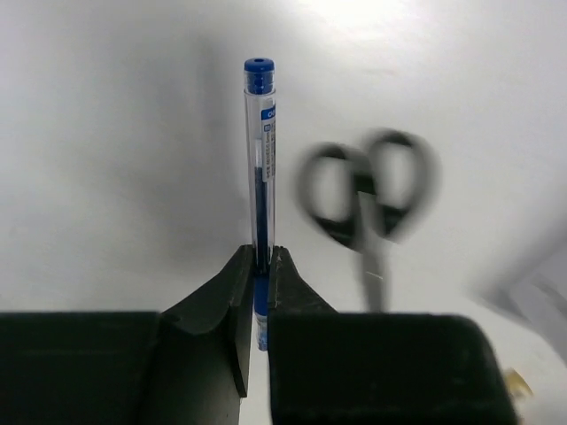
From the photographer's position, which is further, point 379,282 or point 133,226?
point 379,282

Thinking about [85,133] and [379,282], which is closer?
[85,133]

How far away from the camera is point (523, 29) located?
5.71 inches

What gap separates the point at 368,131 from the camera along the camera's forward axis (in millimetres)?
165

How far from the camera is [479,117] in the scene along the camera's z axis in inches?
6.47

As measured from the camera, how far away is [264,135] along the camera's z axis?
10.8cm

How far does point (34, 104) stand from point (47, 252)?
8.3 cm

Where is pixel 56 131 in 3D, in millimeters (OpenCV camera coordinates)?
(-99, -38, 155)

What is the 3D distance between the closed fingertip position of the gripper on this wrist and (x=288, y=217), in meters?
0.043

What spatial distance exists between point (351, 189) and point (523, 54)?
9.4cm

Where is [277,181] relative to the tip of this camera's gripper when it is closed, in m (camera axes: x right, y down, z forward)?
(0.006, -0.034, 0.026)

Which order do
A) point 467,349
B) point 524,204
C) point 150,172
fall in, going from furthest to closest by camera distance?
point 524,204
point 150,172
point 467,349

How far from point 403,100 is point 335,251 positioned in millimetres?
89

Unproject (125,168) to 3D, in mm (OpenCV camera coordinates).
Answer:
(-73, -23, 167)

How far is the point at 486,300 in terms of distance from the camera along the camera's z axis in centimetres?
23.4

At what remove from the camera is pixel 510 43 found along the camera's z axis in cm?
14.8

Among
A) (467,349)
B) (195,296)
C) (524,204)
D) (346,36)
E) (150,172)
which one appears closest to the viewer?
(467,349)

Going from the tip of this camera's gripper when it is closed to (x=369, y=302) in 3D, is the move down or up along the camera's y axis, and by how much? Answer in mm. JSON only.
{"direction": "down", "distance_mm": 40}

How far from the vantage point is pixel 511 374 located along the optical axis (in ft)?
0.909

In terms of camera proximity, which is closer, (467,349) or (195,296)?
(467,349)

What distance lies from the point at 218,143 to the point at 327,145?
5.2cm

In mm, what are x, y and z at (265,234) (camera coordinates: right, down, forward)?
(-4, 7, 133)

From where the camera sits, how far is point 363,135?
16.6 centimetres

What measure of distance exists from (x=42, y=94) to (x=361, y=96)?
5.42 inches

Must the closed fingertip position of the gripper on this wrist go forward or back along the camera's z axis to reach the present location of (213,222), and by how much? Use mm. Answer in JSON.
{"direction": "forward", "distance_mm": 37}

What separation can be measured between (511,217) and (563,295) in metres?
0.049

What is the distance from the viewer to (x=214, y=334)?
0.057 metres
